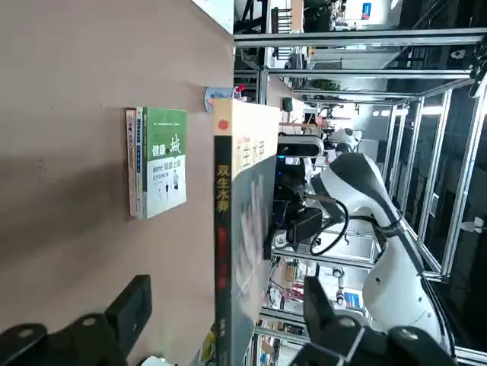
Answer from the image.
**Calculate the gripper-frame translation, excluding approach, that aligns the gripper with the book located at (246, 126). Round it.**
1 centimeter to the right; 8 centimeters up

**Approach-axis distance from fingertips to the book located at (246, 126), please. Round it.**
4 centimeters

